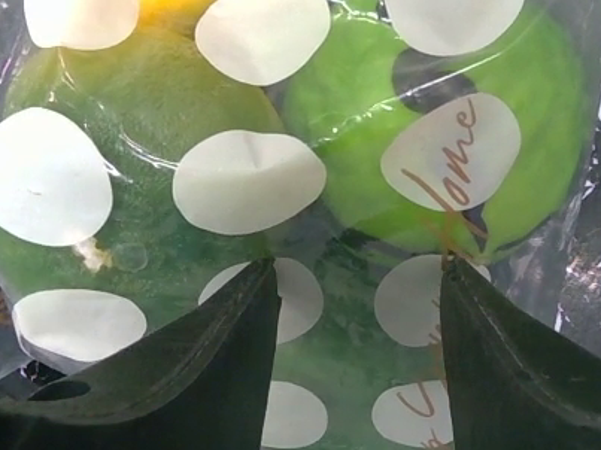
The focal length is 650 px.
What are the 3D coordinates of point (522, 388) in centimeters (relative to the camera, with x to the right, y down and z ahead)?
(2.7, 1.9, 7.6)

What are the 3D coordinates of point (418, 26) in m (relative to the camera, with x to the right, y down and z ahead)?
(0.022, -0.037, 0.118)

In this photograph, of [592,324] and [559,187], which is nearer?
[559,187]

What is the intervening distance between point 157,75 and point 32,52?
0.084 feet

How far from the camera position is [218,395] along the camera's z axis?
94mm

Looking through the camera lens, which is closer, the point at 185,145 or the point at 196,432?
the point at 196,432

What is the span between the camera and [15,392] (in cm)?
32.2

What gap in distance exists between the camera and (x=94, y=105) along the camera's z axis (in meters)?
0.126

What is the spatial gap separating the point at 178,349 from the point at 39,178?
56mm

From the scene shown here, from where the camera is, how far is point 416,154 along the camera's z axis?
4.97 inches

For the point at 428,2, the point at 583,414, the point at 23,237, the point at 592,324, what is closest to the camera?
the point at 583,414

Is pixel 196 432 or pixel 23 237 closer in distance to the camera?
pixel 196 432

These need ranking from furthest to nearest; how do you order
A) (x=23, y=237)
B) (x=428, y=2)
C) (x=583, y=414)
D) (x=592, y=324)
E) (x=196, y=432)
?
1. (x=592, y=324)
2. (x=23, y=237)
3. (x=428, y=2)
4. (x=196, y=432)
5. (x=583, y=414)

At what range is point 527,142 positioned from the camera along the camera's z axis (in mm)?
127

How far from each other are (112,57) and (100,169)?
0.071 ft

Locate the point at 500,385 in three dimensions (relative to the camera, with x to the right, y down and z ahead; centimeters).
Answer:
(2.7, 2.1, 8.6)

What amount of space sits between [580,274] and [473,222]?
9.9cm

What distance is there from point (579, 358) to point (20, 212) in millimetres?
107

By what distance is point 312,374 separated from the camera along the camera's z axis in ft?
0.527

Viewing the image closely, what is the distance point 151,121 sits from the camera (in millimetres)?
125

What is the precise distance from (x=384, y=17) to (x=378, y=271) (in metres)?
0.055

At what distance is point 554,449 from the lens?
0.061 meters

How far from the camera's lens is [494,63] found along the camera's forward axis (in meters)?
0.120
